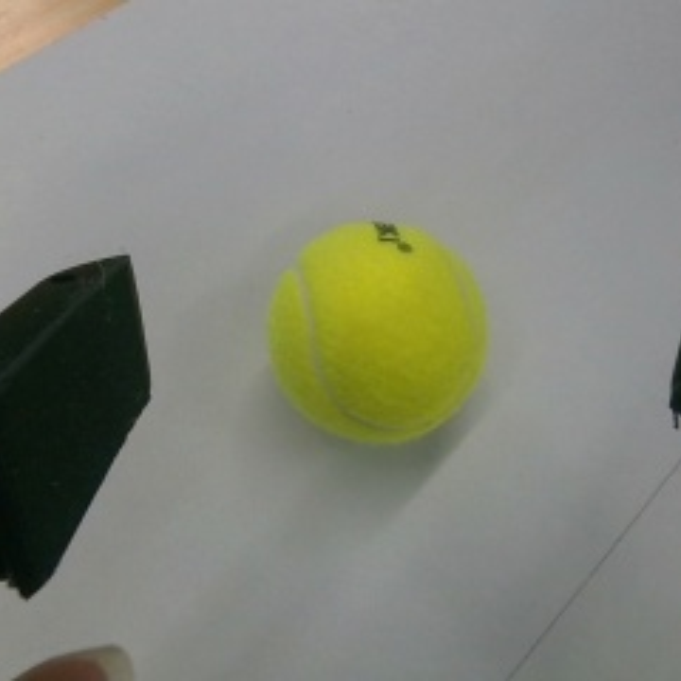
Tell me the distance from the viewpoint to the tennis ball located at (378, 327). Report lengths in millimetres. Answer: 158 mm.
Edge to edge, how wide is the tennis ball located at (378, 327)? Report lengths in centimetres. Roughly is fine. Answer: 6 cm.
